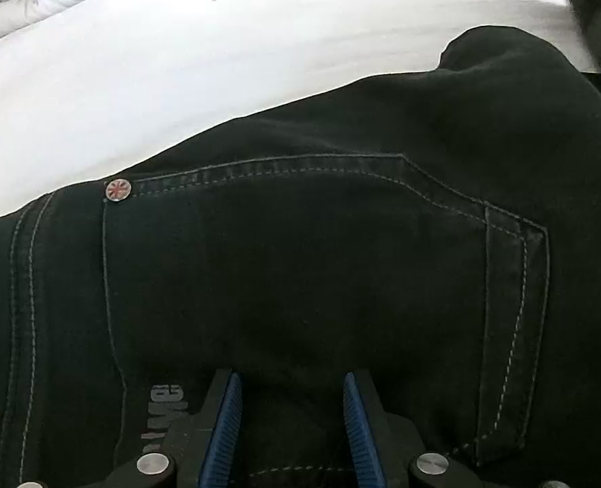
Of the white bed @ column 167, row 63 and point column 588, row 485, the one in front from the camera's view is point column 588, row 485.
